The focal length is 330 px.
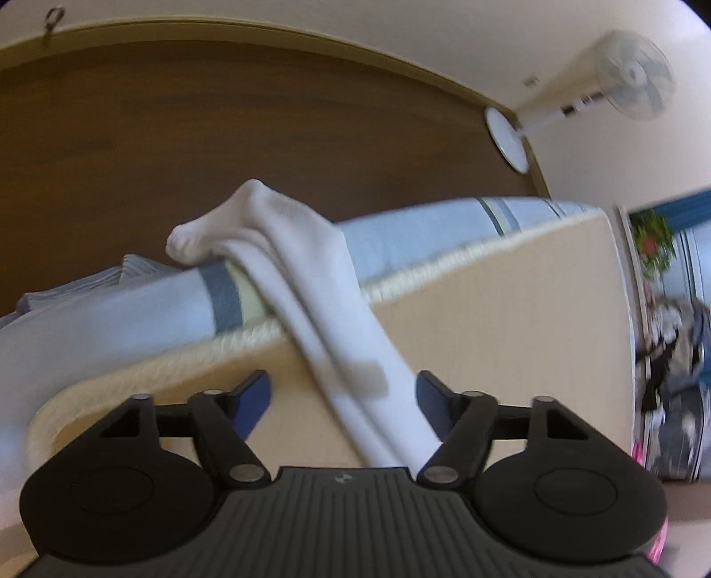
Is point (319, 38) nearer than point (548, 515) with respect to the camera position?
No

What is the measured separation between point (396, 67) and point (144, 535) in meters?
1.78

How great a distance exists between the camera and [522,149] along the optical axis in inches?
73.81

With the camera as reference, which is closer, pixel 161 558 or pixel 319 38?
pixel 161 558

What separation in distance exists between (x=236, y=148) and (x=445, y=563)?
99.4 centimetres

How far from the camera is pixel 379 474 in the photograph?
0.06 meters

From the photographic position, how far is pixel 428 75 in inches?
54.77

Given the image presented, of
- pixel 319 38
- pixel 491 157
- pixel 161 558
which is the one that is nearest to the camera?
pixel 161 558

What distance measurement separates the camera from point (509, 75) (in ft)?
4.54

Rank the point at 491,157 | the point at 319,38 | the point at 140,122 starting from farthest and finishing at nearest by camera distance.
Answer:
the point at 491,157
the point at 319,38
the point at 140,122

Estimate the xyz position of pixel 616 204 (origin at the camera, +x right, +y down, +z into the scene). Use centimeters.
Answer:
(182.8, -70.0, 154.1)

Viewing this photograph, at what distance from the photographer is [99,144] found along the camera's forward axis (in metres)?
0.62

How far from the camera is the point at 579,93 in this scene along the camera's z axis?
1.35m

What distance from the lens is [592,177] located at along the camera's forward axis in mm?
1607

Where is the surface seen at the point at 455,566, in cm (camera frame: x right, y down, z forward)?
(1.9, 4.2, 4.0)

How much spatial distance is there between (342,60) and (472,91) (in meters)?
0.93

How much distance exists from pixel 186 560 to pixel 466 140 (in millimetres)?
1956

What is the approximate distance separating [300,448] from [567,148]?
2.46 metres

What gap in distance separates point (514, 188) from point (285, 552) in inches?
87.56

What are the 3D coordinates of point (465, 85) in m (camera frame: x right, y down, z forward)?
(0.725, -1.327, 1.511)

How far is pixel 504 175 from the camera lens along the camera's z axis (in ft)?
5.71

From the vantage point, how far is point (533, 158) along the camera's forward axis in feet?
6.22

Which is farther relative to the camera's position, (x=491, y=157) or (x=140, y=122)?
(x=491, y=157)
